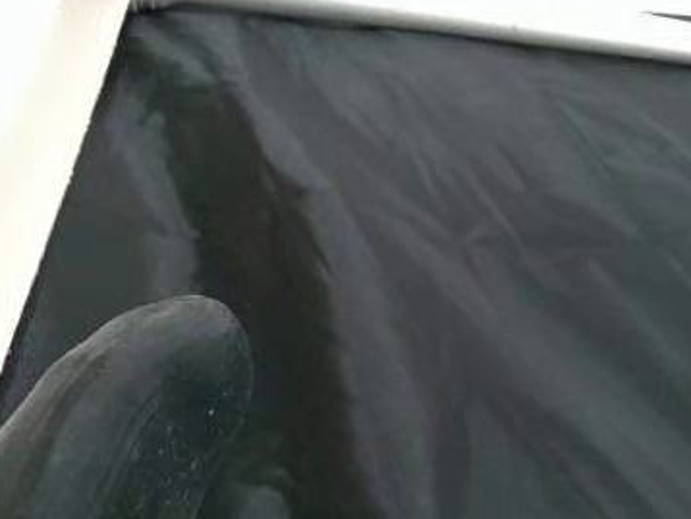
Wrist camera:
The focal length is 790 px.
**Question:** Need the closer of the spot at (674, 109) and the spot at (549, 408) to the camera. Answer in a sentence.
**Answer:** The closer one is the spot at (549, 408).

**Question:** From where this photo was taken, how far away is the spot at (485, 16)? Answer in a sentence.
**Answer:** It's about 462 mm away.

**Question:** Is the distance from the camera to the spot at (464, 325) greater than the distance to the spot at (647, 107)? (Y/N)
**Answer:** N

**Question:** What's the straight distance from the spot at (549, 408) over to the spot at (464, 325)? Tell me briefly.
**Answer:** 36 mm or so.

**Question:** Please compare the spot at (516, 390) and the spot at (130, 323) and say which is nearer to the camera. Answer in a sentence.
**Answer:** Pretty sure it's the spot at (130, 323).

